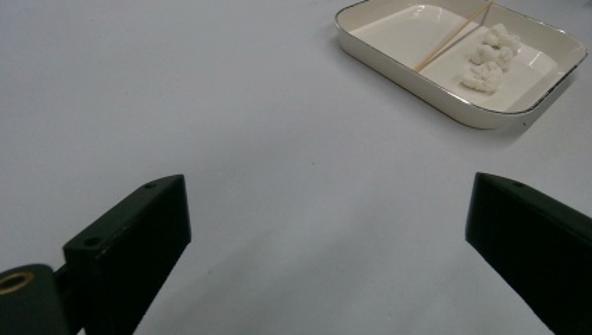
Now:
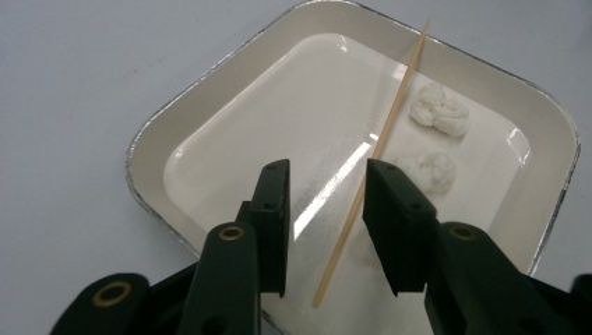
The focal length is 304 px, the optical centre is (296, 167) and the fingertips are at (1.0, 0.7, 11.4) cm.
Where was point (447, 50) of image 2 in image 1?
[504, 12]
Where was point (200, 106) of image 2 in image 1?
[366, 14]
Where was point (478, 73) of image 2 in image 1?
[521, 23]
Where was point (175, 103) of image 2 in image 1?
[359, 6]
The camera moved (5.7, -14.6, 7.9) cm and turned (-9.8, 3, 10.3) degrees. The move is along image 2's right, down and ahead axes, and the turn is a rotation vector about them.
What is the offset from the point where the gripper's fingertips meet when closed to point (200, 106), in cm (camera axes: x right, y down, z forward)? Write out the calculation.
In image 1: (366, 14)
Lens distortion: small
With the camera's turn undone = (366, 14) rotated by (9.8, -3, -10.3) degrees = (320, -66)
Disparity in y = -66 - 106 = -172 px
Pixels from centre = -66 - 167 = -233 px
Depth = (focal length * move down - pixels from centre * move ahead) / disparity = (304 * (-14.6) - (-233) * 7.9) / (-172) = (-4438.4 - (-1840.7)) / (-172) = -2597.7 / (-172) = 15.1 cm
Right of the camera = (x - centre x) * depth / focal length = (200 - 296) * 15.1 / 304 = -4.8 cm
Down from the camera = (y - centre y) * depth / focal length = (106 - 167) * 15.1 / 304 = -3.0 cm
Offset = (right, down, depth) - fingertips = (-4.8, -3.0, 15.1) - (1.0, 0.7, 11.4) = (-5.8, -3.7, 3.7) cm
Between the fingers? no
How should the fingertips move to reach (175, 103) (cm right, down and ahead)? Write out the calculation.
In image 1: (359, 6)
Lens distortion: small
With the camera's turn undone = (359, 6) rotated by (9.8, -3, -10.3) degrees = (311, -75)
Disparity in y = -75 - 103 = -178 px
Pixels from centre = -75 - 167 = -242 px
Depth = (focal length * move down - pixels from centre * move ahead) / disparity = (304 * (-14.6) - (-242) * 7.9) / (-178) = (-4438.4 - (-1911.8)) / (-178) = -2526.6 / (-178) = 14.2 cm
Right of the camera = (x - centre x) * depth / focal length = (175 - 296) * 14.2 / 304 = -5.7 cm
Down from the camera = (y - centre y) * depth / focal length = (103 - 167) * 14.2 / 304 = -3.0 cm
Offset = (right, down, depth) - fingertips = (-5.7, -3.0, 14.2) - (1.0, 0.7, 11.4) = (-6.7, -3.7, 2.8) cm
Between the fingers? no
